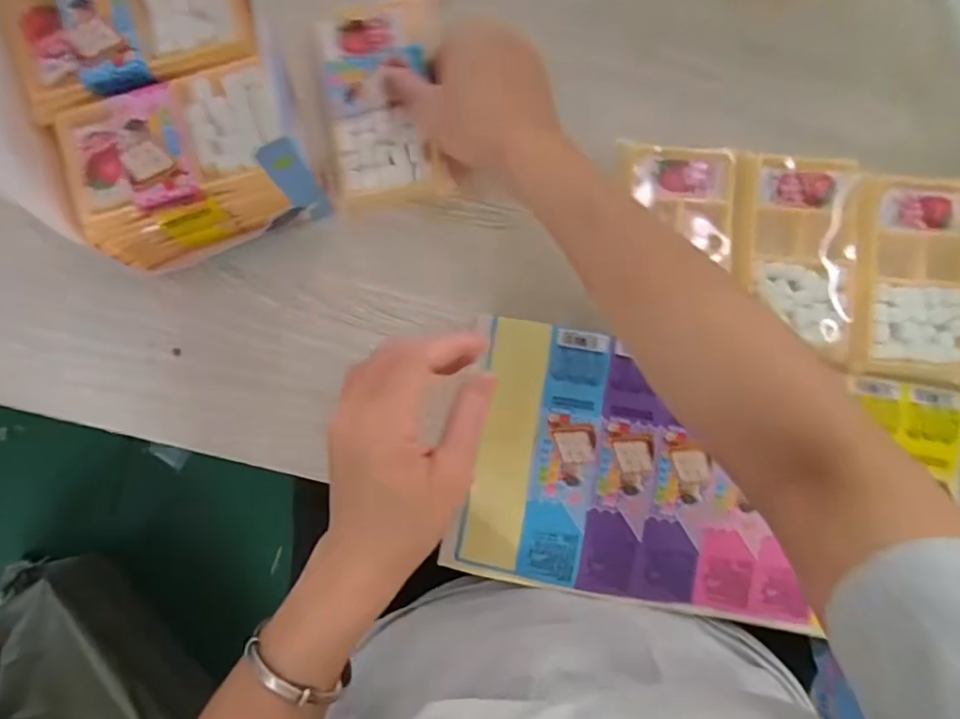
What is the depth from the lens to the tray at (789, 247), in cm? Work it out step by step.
Edges: (843, 159), (832, 363)
Physical size across the line of sight ≈ 13.4 cm
Size in pixels = √((843 - 832)² + (363 - 159)²) = 204 px
Focal length ≈ 560 px
Distance from the camera = focal length · physical size / size in pixels = 560 · 13.4 / 204 = 36.8 cm
